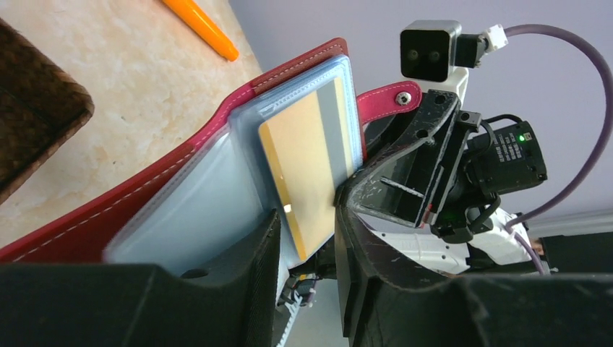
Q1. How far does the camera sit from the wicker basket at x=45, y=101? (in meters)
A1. 0.287 m

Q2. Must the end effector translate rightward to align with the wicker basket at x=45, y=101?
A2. no

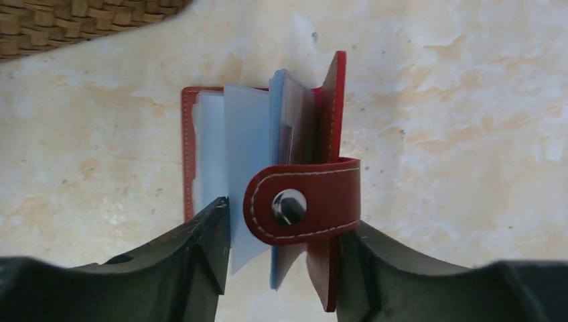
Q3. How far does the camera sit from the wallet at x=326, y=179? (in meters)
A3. 0.092 m

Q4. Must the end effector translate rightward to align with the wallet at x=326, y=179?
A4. yes

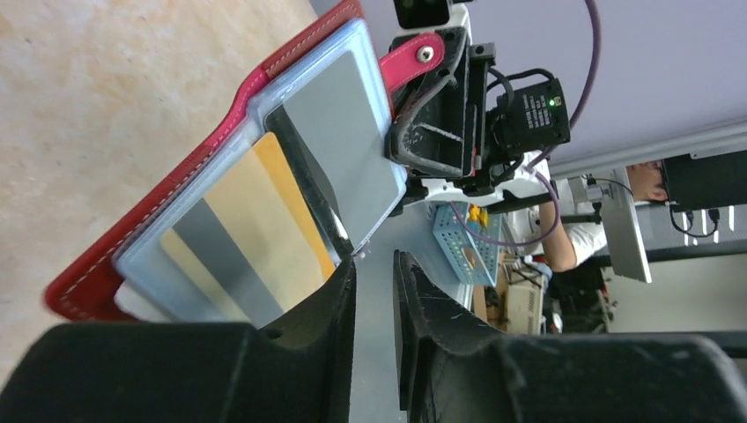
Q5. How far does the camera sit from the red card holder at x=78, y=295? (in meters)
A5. 0.101 m

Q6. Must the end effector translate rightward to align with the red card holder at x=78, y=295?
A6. no

